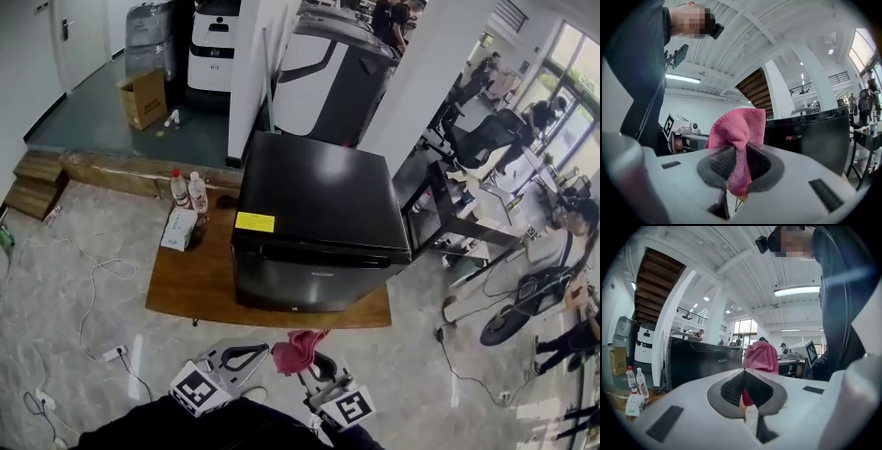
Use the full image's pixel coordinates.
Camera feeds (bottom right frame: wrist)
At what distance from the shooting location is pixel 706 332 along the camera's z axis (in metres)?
1.206

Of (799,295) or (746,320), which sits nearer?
(799,295)

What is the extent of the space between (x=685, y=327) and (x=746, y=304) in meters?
6.217

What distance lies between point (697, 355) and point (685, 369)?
6.1cm

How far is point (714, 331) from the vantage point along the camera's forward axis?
1.197m

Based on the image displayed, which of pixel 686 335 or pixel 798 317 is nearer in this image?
pixel 686 335

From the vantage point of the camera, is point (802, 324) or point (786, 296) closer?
point (786, 296)

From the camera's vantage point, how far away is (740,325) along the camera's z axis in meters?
7.476

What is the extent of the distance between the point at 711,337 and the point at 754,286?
1.743 metres

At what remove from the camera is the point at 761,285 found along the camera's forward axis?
1524 millimetres

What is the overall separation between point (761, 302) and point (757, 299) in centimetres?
19.5

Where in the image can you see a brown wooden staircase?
(654, 280)

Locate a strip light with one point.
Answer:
[801, 291]

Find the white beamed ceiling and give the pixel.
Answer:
(746, 265)

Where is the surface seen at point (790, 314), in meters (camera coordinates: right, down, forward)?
(2.130, -0.990, 2.563)

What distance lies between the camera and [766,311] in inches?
92.92

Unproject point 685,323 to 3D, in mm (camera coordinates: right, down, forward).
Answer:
(-5161, -1116, 4708)

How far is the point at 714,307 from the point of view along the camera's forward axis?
122.8cm

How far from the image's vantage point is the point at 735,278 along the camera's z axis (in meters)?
1.407

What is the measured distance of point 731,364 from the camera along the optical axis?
0.341 m
